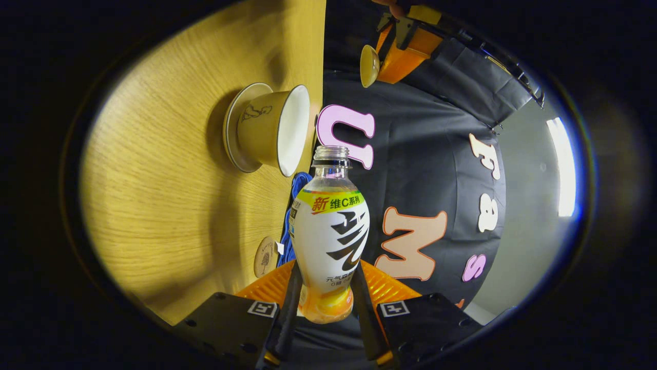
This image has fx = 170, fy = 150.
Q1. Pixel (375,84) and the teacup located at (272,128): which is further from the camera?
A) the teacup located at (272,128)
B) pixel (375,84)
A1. B) pixel (375,84)

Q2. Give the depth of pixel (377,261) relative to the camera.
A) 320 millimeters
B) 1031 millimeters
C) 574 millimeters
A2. C) 574 millimeters

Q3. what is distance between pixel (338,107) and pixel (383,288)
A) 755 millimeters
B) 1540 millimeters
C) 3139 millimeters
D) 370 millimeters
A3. A) 755 millimeters

